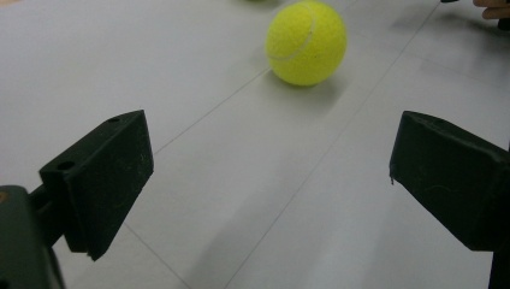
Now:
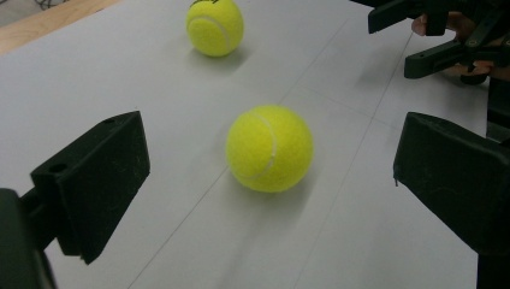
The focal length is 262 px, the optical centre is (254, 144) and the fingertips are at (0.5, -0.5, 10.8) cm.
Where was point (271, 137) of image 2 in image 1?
[311, 15]
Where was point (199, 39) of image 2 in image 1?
out of view
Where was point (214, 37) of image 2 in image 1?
out of view
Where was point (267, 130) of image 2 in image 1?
[307, 10]
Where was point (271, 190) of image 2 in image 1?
[305, 82]
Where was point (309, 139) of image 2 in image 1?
[344, 27]
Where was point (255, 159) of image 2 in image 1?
[295, 35]
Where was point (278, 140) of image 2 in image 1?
[317, 18]
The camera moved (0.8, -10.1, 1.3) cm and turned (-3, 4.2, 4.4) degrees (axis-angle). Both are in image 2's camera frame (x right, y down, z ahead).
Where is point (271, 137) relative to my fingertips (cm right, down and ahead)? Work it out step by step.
Match in image 1: (311, 15)
Lens distortion: small
Without the rotation = (311, 15) rotated by (3, -4.2, -4.4) degrees = (282, -4)
Disparity in y = -4 - 137 = -141 px
Pixels from centre = -4 - 144 = -148 px
Depth = (focal length * move down - pixels from centre * move ahead) / disparity = (262 * (-10.1) - (-148) * 1.3) / (-141) = (-2646.2 - (-192.4)) / (-141) = -2453.8 / (-141) = 17.4 cm
Right of the camera = (x - centre x) * depth / focal length = (271 - 254) * 17.4 / 262 = 1.1 cm
Down from the camera = (y - centre y) * depth / focal length = (137 - 144) * 17.4 / 262 = -0.5 cm
Offset = (right, down, depth) - fingertips = (1.1, -0.5, 17.4) - (0.5, -0.5, 10.8) = (0.6, 0.0, 6.6) cm
Would closing now pinch that exact spot? no
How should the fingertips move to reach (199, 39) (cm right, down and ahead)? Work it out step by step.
Match in image 1: out of view, so can't triangulate
Depth by eye ≈ 28.4 cm
Right of the camera ≈ -6.1 cm
Down from the camera ≈ -11.5 cm
Offset = (right, down, depth) - fingertips = (-6.1, -11.5, 28.4) - (0.5, -0.5, 10.8) = (-6.6, -11.0, 17.6) cm
Would closing now pinch that exact spot? no
